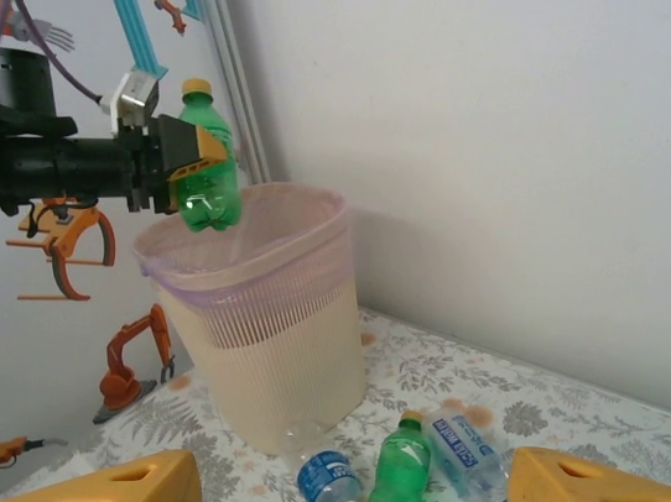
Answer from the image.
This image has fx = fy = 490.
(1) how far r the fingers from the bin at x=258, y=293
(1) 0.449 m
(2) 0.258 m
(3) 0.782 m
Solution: 1
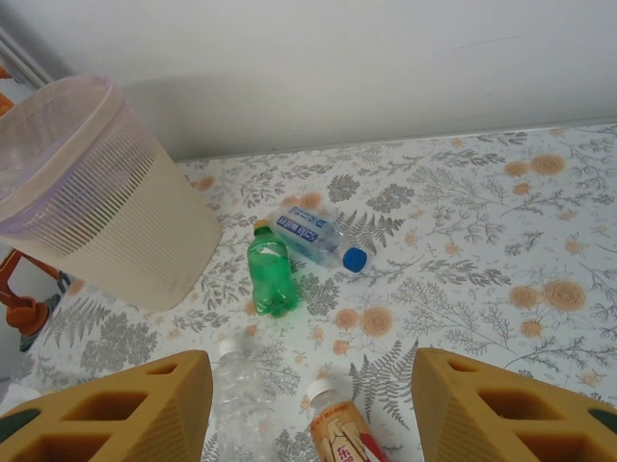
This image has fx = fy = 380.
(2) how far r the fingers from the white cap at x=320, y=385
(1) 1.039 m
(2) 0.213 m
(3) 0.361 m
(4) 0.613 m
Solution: 3
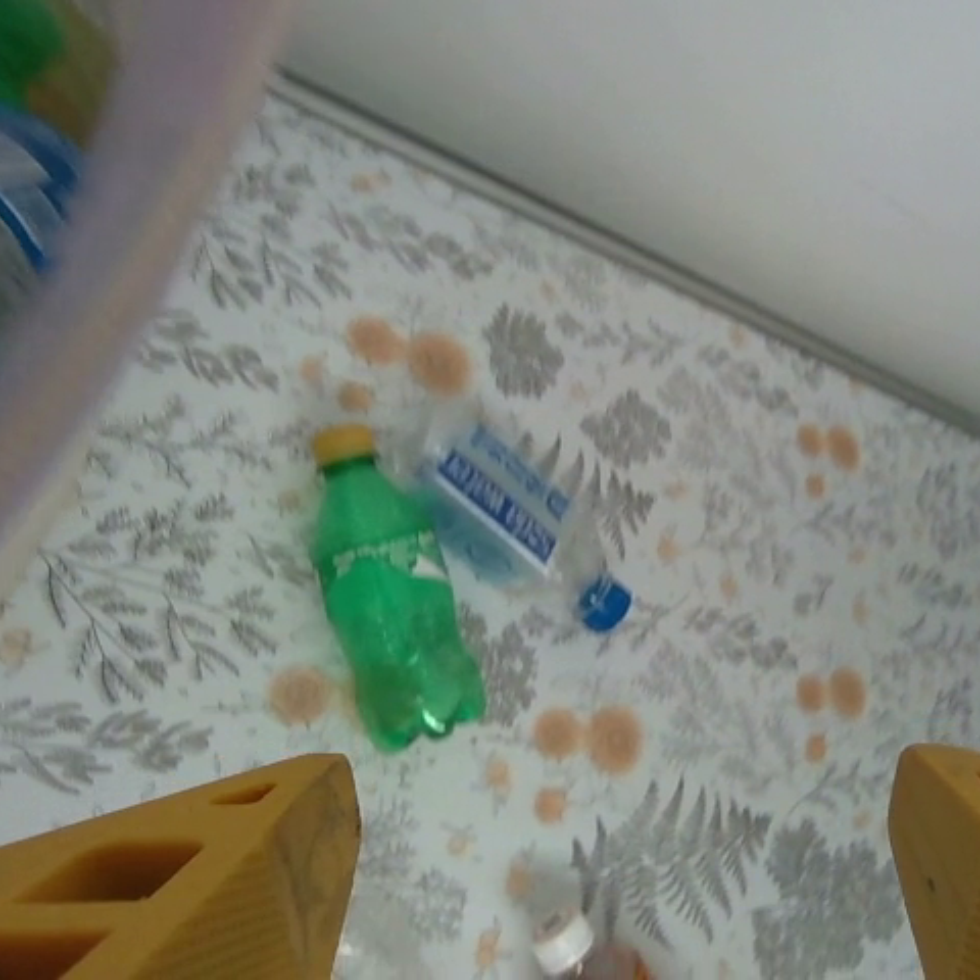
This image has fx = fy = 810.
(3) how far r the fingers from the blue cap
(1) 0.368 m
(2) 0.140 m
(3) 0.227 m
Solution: 1
